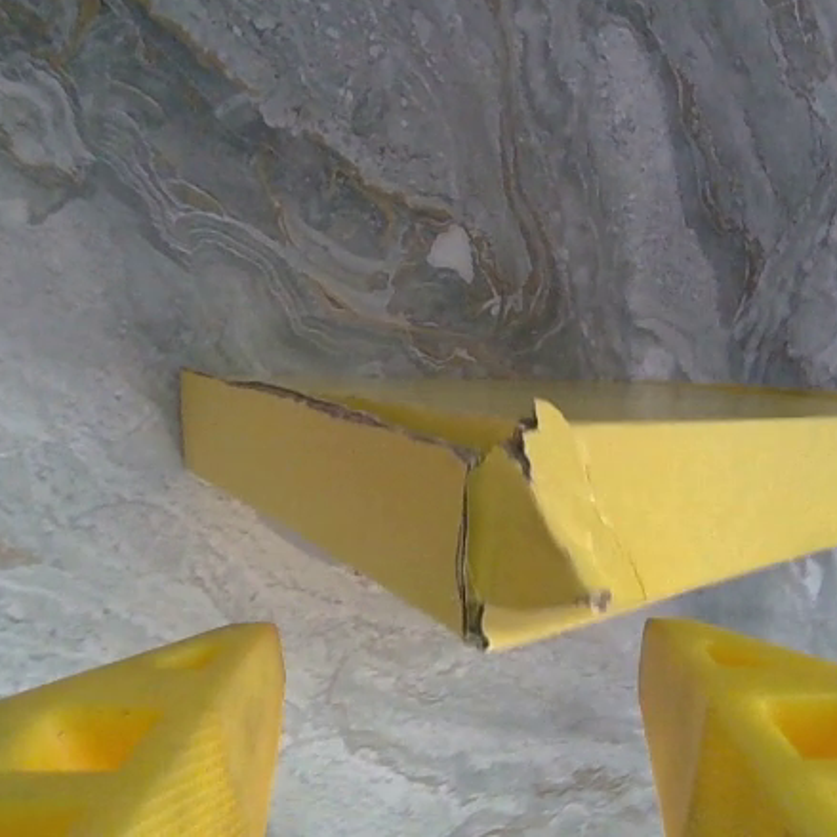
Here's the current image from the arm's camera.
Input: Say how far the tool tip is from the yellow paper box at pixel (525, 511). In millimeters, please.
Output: It measures 26 mm.
